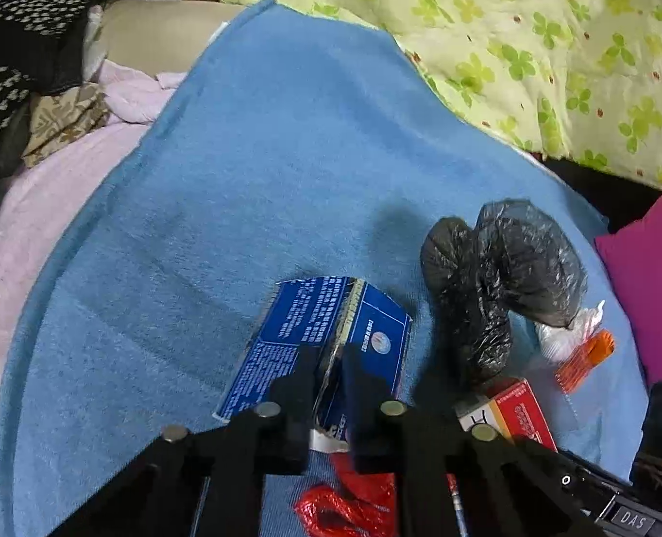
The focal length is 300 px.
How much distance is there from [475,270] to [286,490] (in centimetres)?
16.6

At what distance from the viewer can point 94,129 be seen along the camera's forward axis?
0.234m

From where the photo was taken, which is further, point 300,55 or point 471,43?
point 471,43

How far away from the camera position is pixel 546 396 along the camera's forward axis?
200 millimetres

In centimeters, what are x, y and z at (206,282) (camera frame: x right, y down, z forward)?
(-7.8, 0.9, 17.5)

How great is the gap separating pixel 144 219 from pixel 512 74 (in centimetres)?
76.8

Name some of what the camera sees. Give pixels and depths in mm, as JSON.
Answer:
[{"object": "blue terry towel", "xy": [236, 186], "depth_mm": 219}, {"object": "crumpled blue printed cardboard carton", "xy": [324, 326], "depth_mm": 128}]

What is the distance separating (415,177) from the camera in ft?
0.934

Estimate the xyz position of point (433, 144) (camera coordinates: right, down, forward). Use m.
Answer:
(0.125, -0.151, 0.326)

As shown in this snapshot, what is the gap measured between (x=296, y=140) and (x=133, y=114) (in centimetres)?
19.7

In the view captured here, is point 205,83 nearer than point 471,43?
Yes

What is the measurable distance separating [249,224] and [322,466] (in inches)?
6.47

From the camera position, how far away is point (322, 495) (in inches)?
4.74

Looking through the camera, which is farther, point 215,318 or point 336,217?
point 336,217

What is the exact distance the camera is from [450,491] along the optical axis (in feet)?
0.151

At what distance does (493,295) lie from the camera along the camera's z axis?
0.171 meters

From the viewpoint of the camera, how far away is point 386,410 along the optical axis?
0.251 ft

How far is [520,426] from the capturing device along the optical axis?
0.128 metres
